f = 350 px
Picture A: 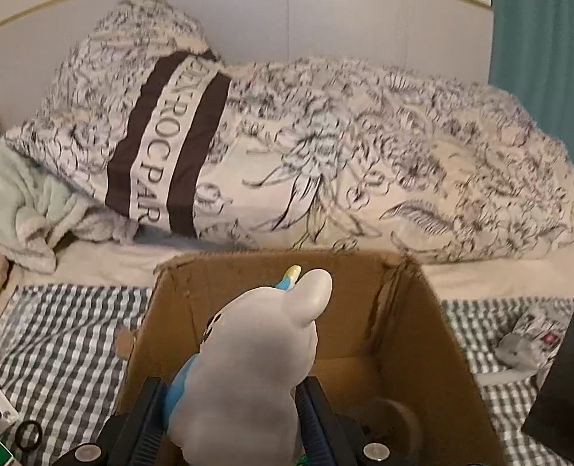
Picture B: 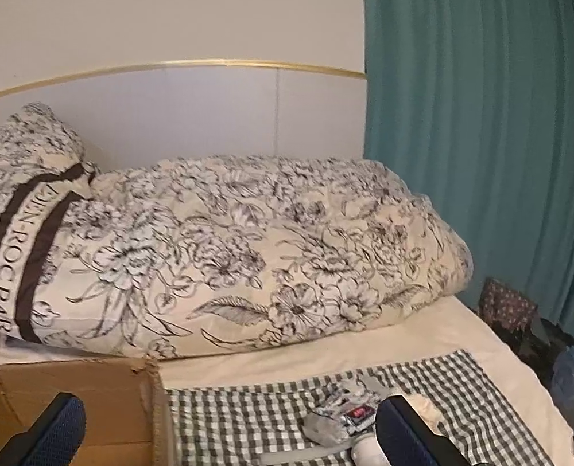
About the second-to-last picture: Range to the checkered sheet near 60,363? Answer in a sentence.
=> The depth is 34.3 centimeters.
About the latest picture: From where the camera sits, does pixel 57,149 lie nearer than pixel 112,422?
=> no
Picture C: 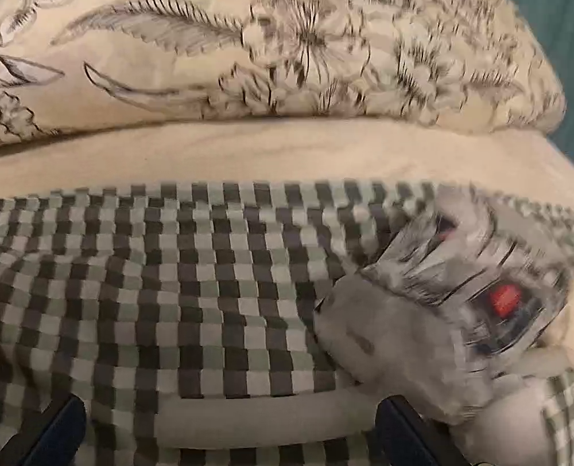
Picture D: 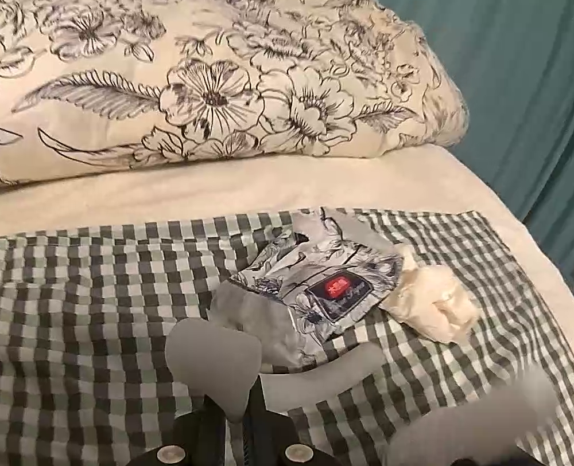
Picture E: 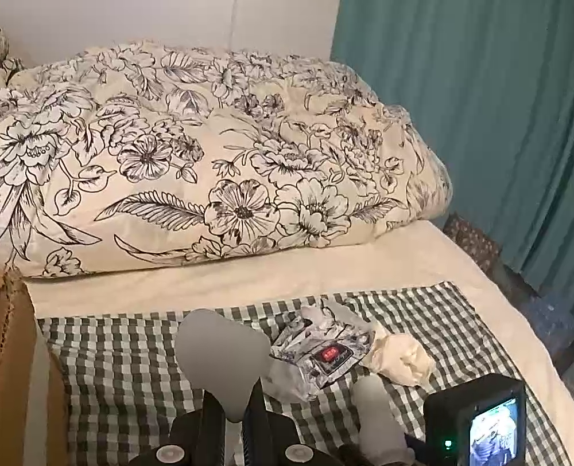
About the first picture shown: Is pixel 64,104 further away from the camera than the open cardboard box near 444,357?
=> yes
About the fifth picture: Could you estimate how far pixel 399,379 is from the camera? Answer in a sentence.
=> The depth is 34.2 centimeters.
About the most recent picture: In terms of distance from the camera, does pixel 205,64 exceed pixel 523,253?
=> no
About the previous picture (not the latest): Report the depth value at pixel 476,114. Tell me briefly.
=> Roughly 149.0 centimeters from the viewpoint.
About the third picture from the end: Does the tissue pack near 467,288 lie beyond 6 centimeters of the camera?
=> yes
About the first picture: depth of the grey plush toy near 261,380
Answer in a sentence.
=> Its depth is about 9.2 centimeters.
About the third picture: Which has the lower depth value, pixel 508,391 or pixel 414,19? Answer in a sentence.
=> Pixel 508,391 is closer.
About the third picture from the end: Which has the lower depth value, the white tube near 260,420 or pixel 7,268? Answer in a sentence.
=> The white tube near 260,420 sits closer.
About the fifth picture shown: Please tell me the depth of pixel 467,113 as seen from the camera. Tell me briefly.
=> Estimated at 145.8 centimeters.
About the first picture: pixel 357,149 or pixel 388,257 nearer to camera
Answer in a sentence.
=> Pretty sure it's pixel 388,257.
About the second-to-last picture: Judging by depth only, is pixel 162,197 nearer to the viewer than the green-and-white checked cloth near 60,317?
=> no
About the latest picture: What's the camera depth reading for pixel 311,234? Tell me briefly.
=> Looks like 52.9 centimeters.
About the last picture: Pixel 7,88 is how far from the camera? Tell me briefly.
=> About 40.6 centimeters.
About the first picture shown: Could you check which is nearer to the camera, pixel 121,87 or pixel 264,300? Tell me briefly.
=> Should be pixel 264,300.
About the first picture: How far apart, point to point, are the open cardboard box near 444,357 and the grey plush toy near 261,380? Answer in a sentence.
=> They're about 20.1 centimeters apart.
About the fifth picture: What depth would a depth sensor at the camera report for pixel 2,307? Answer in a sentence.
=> It's about 18.5 centimeters away.
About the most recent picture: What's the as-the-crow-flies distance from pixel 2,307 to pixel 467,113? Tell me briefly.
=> Just about 177.3 centimeters.
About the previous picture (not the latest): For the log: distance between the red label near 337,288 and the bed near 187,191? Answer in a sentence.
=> It's about 18.9 centimeters.
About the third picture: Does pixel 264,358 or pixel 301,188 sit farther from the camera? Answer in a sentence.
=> Pixel 301,188 is further away.
